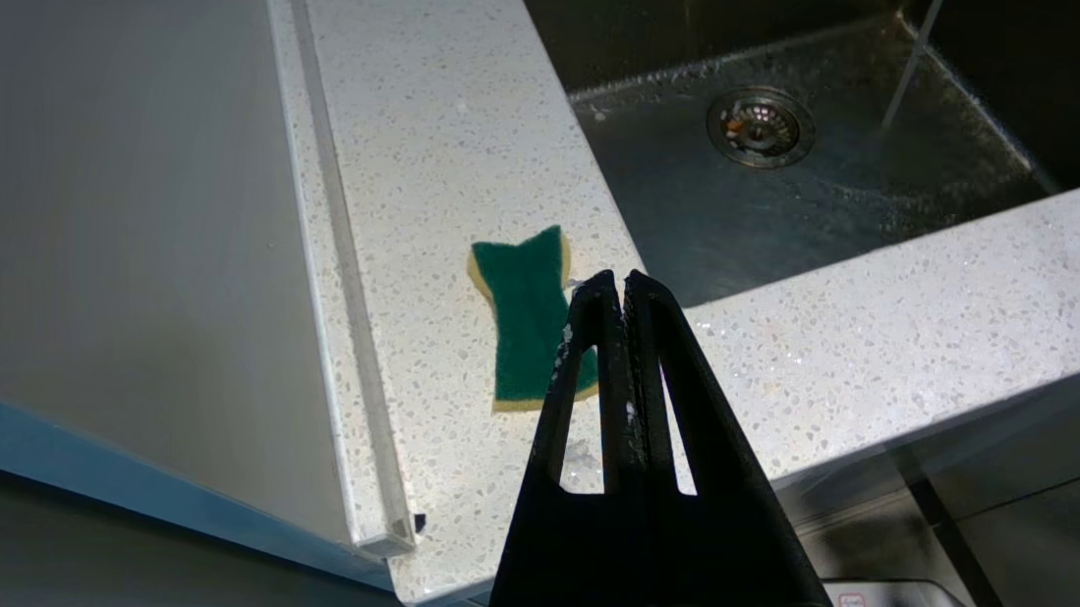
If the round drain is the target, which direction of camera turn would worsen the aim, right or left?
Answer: left
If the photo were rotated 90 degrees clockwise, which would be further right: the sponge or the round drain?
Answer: the round drain
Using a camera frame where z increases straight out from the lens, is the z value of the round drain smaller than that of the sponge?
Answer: no
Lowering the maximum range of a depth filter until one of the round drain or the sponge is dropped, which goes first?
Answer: the round drain
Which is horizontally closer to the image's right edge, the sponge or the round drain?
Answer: the round drain
